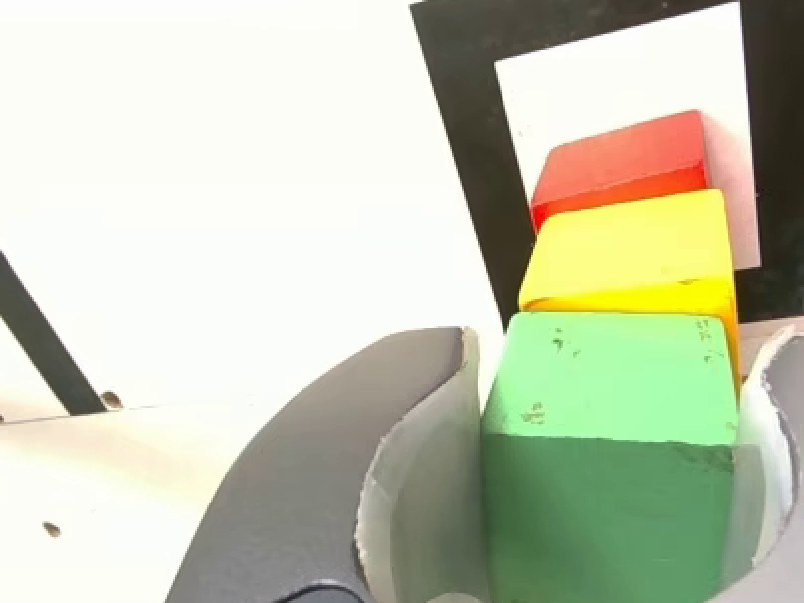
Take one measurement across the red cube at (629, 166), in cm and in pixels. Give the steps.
Physical size ≈ 4.1 cm
Edge pixels: (533, 191), (707, 146)
Apparent size = sqrt((707 - 533)^2 + (191 - 146)^2) = 180 px
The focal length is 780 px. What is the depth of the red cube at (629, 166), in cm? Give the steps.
Depth = focal length * physical size / apparent size = 780 * 4.1 / 180 = 17.8 cm
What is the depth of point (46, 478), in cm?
34.5
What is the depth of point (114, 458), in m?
0.33
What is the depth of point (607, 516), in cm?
11.3
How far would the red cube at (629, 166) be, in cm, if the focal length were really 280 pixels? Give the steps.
Depth = focal length * physical size / apparent size = 280 * 4.1 / 180 = 6.4 cm
